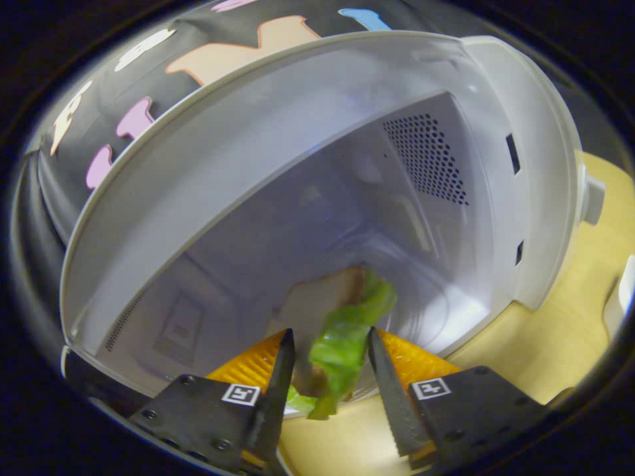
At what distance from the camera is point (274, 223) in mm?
316

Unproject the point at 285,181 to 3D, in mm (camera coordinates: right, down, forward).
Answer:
(-50, -100, 316)

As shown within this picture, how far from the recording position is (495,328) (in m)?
0.125

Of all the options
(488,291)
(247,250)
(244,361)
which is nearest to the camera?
(244,361)

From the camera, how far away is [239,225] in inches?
11.68

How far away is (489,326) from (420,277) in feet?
0.320

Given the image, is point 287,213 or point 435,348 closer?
point 435,348

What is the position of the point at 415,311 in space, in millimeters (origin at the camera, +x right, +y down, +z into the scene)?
(92, 79, 174)

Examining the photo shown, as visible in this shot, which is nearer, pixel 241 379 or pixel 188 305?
pixel 241 379

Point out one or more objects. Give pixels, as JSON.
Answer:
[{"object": "open microwave oven", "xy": [496, 132]}]

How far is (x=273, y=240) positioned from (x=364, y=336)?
231 millimetres

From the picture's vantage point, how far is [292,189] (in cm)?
32.0

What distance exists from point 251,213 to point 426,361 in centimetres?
29.4

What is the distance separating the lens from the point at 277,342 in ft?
0.358

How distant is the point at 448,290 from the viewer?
164 millimetres

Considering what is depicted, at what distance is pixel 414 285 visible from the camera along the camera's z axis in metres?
0.198

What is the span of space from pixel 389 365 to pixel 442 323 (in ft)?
0.324

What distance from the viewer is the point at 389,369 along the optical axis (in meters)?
0.073
